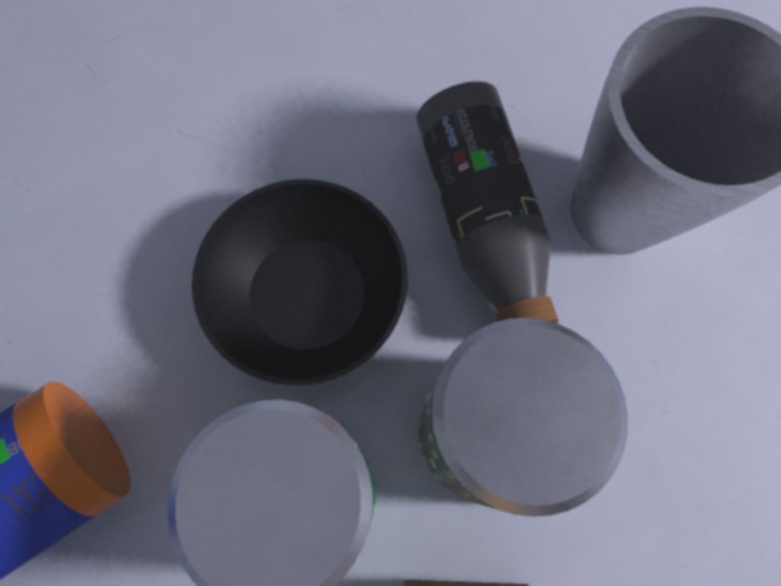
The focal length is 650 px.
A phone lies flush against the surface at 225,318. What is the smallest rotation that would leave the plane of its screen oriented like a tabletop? 54°
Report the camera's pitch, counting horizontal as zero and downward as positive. 74°
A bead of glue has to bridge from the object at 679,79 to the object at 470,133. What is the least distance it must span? 0.021 metres
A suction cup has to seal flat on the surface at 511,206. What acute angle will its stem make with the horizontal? 80°
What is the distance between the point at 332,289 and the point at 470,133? 0.113 metres
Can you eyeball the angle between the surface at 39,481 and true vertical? 66°
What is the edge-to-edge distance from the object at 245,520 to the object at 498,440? 0.027 metres
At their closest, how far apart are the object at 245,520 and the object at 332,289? 0.015 metres
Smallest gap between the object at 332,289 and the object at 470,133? 0.029 metres
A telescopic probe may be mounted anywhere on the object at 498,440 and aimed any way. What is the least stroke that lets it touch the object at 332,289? 0.032 metres
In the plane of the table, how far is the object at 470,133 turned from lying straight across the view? 75°
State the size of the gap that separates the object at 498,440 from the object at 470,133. 0.010 metres
